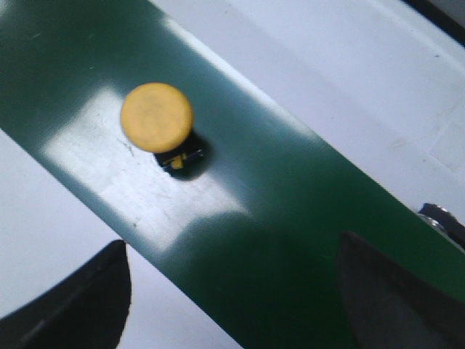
The yellow button has a depth from the camera of 0.186 metres.
Edge to edge, the yellow button spans 0.037 metres.
